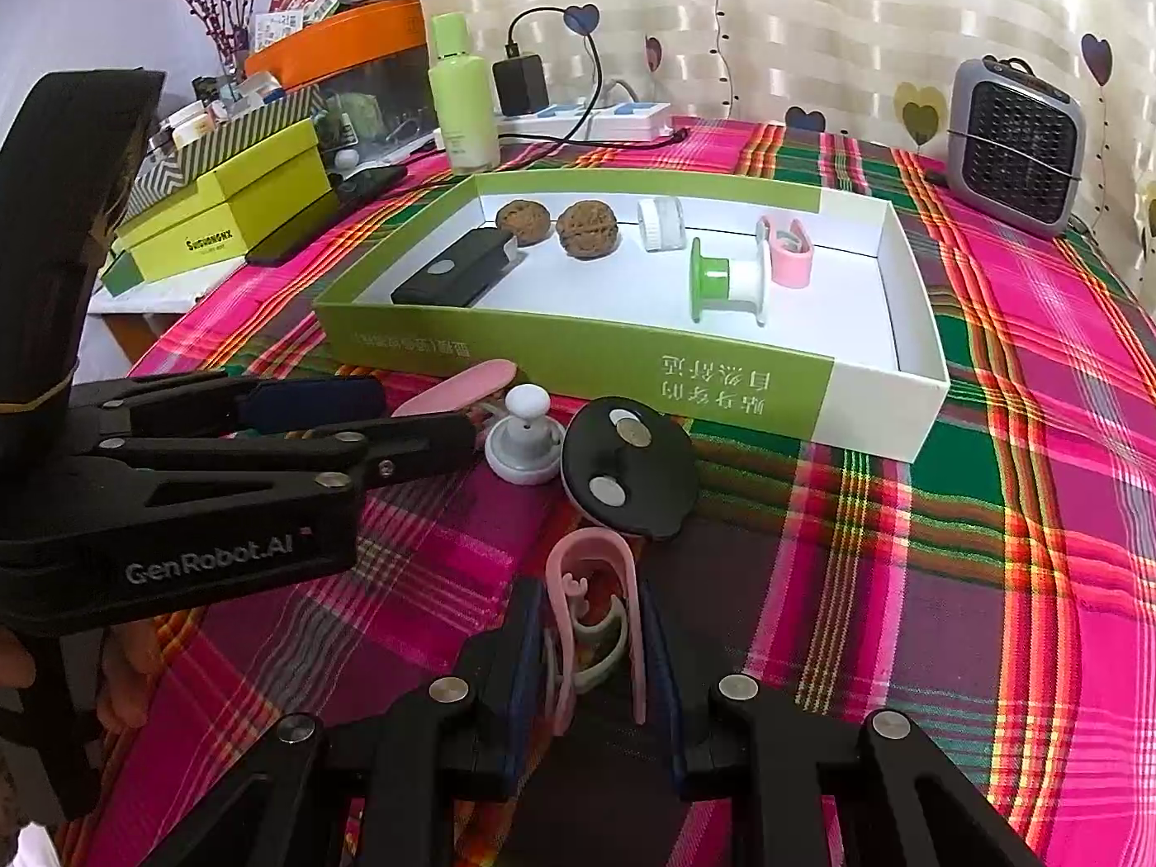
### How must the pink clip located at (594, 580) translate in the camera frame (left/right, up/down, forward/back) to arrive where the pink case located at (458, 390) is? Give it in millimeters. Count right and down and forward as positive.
[-42, -52, 30]

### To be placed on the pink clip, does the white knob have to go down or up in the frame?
down

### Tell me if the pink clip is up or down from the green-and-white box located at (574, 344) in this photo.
down

